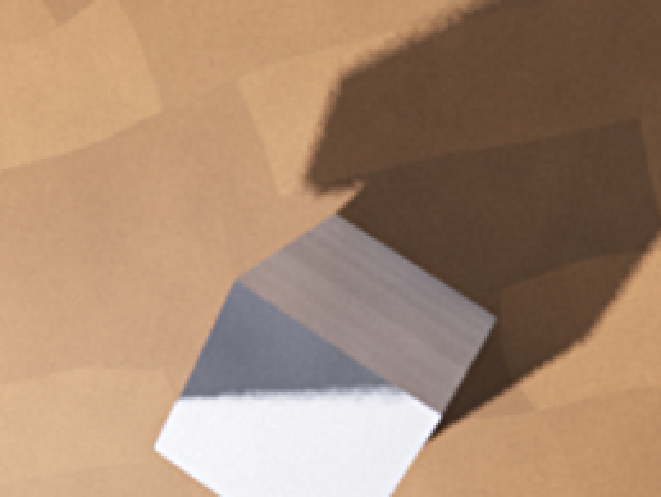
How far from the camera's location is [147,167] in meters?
0.14

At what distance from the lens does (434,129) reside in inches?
4.44

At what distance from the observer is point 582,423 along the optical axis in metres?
0.12

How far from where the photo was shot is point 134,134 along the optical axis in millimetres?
134

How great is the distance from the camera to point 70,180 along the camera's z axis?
5.60 inches

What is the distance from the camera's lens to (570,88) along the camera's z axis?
0.339 ft

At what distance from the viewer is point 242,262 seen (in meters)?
0.13

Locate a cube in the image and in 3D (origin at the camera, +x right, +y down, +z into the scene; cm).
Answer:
(321, 385), at (-0.1, 1.6, 9.8)

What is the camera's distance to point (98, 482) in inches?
6.39
